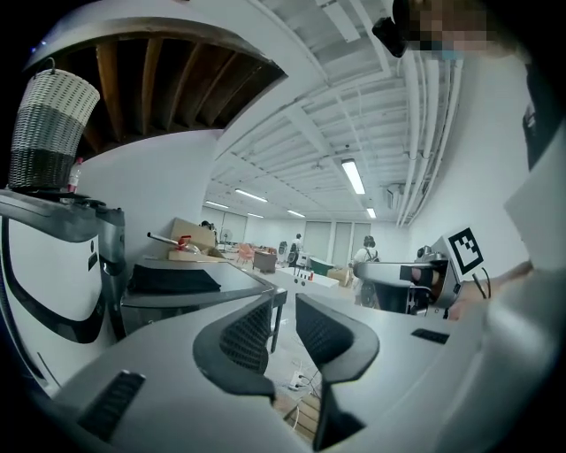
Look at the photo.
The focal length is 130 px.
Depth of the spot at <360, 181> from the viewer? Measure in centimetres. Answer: 206.6 cm
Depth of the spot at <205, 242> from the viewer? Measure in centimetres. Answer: 156.4 cm
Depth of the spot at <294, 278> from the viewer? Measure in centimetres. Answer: 306.8 cm
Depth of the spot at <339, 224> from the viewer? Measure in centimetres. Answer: 545.7 cm
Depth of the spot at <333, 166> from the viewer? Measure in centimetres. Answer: 204.6 cm
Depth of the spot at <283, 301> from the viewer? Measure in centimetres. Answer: 128.6 cm
